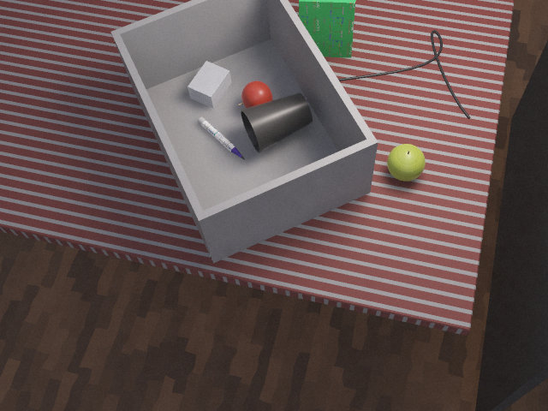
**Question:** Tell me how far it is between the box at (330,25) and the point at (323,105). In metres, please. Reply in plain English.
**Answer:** ~0.16 m

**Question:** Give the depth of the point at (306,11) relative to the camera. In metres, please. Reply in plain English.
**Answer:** That's 1.25 m.

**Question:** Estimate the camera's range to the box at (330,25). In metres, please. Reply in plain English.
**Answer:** That's 1.28 m.

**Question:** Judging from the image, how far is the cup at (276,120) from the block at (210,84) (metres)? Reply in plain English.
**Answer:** Estimated: 0.17 m.

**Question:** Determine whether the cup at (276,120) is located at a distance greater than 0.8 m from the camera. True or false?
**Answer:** True.

